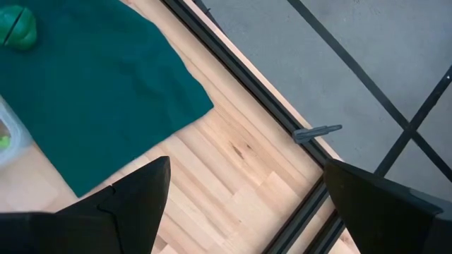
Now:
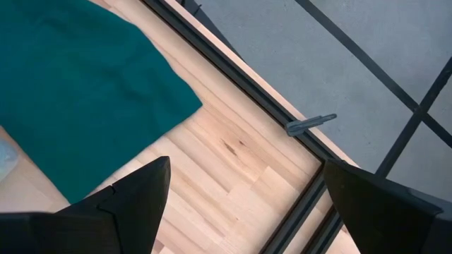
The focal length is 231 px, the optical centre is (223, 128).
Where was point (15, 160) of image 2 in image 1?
[24, 148]
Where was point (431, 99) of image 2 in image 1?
[420, 118]
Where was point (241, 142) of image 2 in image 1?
[248, 146]
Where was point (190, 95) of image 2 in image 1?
[202, 96]
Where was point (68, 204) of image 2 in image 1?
[74, 198]
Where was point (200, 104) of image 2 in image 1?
[212, 106]
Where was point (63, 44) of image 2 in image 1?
[80, 36]
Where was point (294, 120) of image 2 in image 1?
[301, 128]
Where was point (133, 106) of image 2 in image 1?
[146, 103]
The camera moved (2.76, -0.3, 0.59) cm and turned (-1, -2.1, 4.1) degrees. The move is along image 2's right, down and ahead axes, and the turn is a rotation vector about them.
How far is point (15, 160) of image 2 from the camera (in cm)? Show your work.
In image 1: (24, 148)
Lens distortion: small
Without the rotation = (24, 148) rotated by (1, 2.1, -4.1) degrees = (40, 157)
Shift in x = 40 - 15 = 25 px
Pixels from centre = 40 - 223 = -183 px
Depth = (focal length × move right - pixels from centre × move ahead) / shift = (231 × 2.76 - (-183) × 0.59) / 25 = (637.56 - (-107.97)) / 25 = 745.53 / 25 = 29.8 cm
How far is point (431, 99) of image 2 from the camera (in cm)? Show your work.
In image 1: (420, 118)
Lens distortion: small
Without the rotation = (420, 118) rotated by (1, 2.1, -4.1) degrees = (434, 99)
Shift in x = 434 - 431 = 3 px, too small to triangulate
Estimated depth ≈ 151.5 cm
